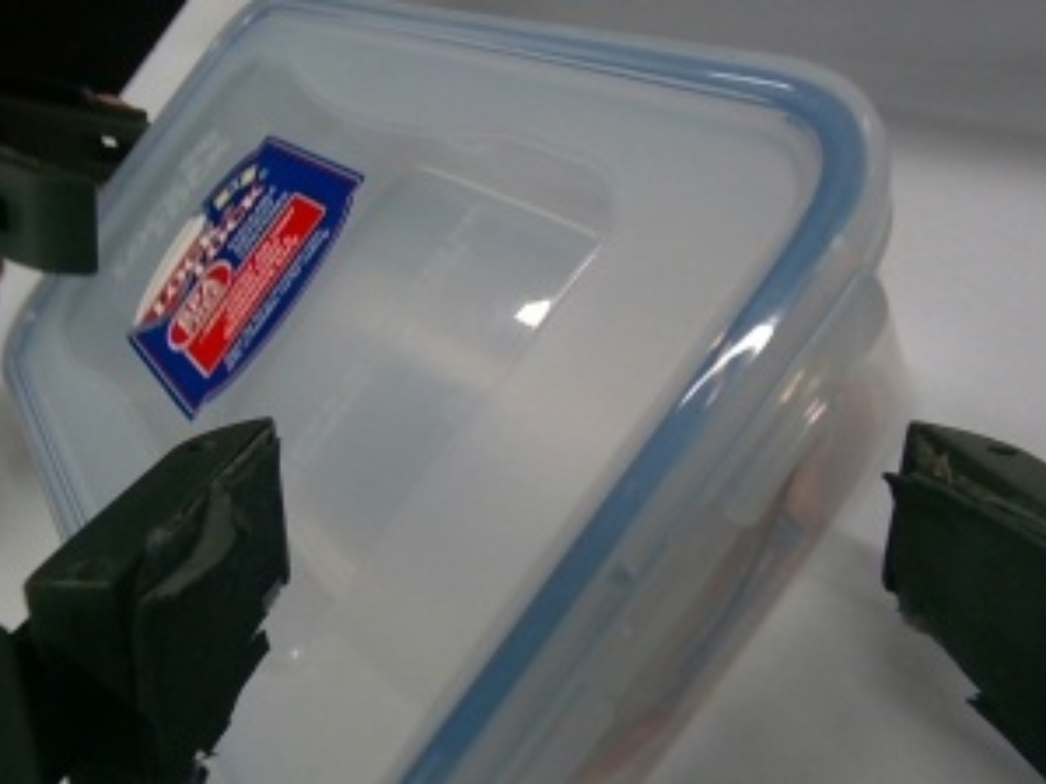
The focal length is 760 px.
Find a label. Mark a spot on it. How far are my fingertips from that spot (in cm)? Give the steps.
Where the fingertips would meet: at (580, 463), depth ≈ 11.2 cm
Label: at (236, 267), depth ≈ 14.2 cm
Ahead = object depth − fingertip depth = 14.2 − 11.2 = 3.0 cm
Right of the fingertips ≈ -6.2 cm
Down from the fingertips ≈ -3.5 cm
Distance = √(ahead² + right² + down²) = √(3.0² + (-6.2)² + (-3.5)²) = 7.7 cm
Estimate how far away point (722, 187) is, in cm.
9.0
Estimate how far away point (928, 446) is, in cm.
8.5
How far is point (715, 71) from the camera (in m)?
0.096
